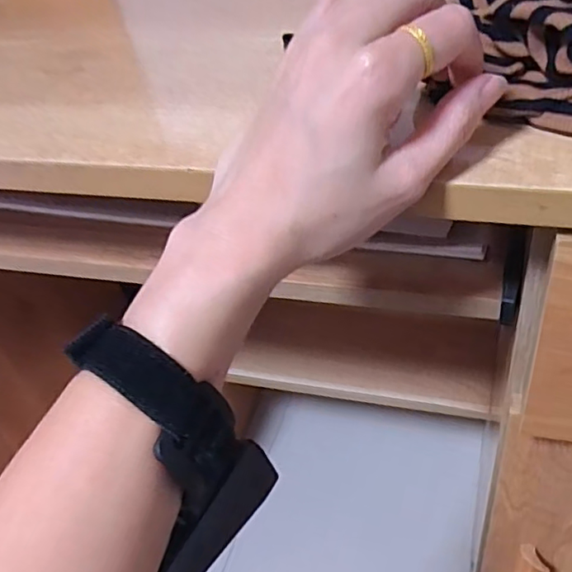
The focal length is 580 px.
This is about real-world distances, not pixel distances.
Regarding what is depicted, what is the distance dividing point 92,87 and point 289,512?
71.4 cm

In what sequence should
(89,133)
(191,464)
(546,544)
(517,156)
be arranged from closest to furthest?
(191,464) → (517,156) → (89,133) → (546,544)

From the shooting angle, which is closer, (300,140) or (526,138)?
(300,140)

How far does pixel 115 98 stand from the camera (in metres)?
0.35

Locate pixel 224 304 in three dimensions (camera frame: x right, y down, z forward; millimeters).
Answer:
(-23, 7, 220)

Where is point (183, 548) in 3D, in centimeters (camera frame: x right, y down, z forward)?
(-4.1, 10.6, 23.3)

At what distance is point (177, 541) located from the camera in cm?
23.1

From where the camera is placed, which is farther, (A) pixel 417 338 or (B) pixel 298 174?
(A) pixel 417 338

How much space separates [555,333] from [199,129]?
207mm

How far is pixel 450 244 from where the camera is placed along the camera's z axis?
355 millimetres

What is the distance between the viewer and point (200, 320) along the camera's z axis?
21.8 centimetres

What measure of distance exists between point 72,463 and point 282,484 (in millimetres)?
743

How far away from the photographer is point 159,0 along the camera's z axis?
0.77 m

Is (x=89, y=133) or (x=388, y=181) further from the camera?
(x=89, y=133)

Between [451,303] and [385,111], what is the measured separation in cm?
16.7

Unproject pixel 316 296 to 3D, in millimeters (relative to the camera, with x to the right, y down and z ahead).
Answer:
(20, 7, 363)

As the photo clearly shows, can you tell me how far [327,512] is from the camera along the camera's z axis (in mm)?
880

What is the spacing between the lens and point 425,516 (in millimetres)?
830

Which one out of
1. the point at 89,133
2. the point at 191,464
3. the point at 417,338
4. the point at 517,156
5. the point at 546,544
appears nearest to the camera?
the point at 191,464

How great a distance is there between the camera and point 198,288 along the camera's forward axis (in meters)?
0.22

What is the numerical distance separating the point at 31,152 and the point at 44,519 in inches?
7.76

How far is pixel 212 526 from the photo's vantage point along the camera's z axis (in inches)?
9.60

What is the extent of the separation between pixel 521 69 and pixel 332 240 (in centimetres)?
12.8
